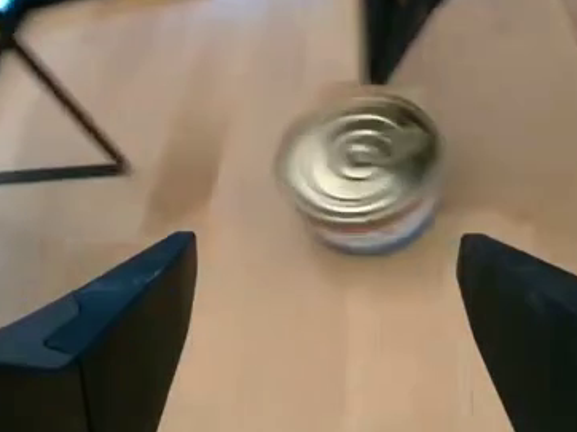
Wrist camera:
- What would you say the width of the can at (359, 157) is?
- 8.2 cm
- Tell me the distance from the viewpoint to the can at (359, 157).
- 27.0 cm
